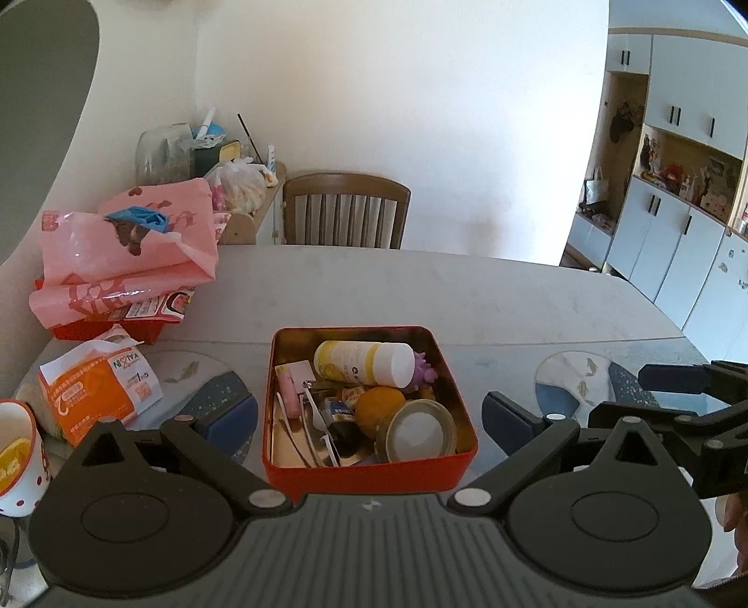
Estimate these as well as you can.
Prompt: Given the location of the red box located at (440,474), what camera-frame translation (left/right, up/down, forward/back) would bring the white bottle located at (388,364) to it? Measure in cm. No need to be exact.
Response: 4 cm right / 9 cm down / 5 cm back

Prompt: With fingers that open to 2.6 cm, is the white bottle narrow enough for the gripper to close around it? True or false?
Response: False

